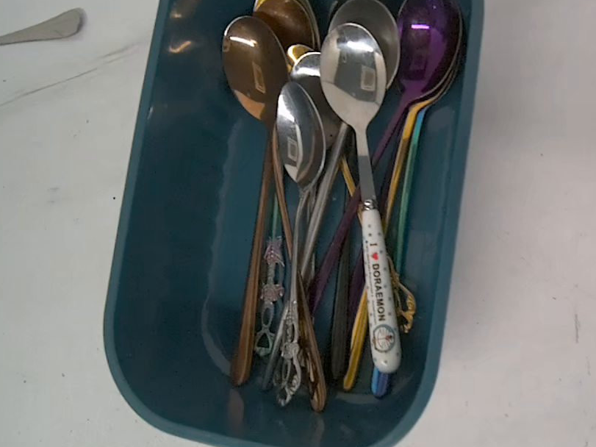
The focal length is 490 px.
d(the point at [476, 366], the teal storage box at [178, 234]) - 17.7 cm.
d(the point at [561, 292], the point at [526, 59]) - 12.6 cm.
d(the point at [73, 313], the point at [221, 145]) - 14.2 cm.
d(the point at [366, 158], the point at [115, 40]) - 20.1 cm.
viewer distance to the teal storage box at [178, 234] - 29.8 cm.
